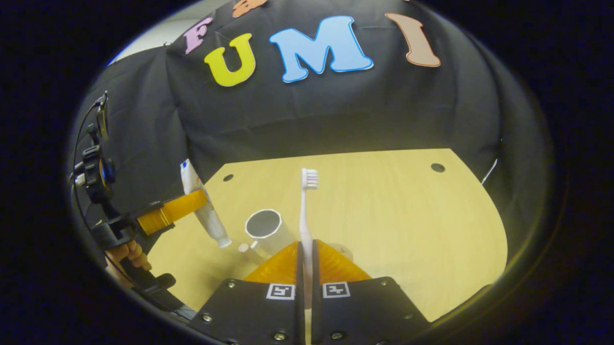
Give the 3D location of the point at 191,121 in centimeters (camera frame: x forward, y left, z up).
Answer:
(83.8, 79.4, 40.2)

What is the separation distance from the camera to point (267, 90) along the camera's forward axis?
0.624 m

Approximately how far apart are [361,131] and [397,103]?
0.654 ft

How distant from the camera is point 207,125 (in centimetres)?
81.7

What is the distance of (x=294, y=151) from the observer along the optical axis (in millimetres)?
769

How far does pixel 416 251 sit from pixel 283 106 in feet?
2.420

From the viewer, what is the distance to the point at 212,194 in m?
0.573

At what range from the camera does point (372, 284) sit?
0.061 m

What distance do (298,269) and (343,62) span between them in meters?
0.642

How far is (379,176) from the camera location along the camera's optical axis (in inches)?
18.44

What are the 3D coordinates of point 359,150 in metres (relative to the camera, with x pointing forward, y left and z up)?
(0.650, -0.221, 0.106)

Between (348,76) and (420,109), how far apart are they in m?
0.298

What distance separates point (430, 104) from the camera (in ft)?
1.328

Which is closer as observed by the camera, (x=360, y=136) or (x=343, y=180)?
(x=343, y=180)

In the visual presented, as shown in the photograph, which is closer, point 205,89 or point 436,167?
point 436,167

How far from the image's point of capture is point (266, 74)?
1.884 ft

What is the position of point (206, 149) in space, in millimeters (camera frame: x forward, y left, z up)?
(930, 682, 184)

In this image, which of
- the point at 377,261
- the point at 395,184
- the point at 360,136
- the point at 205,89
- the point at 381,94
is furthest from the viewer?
the point at 205,89

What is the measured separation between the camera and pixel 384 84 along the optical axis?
434mm

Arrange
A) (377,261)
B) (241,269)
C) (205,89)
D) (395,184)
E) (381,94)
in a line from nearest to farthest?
(377,261) < (241,269) < (395,184) < (381,94) < (205,89)

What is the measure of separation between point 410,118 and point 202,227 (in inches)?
33.56

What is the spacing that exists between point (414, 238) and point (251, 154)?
0.852m
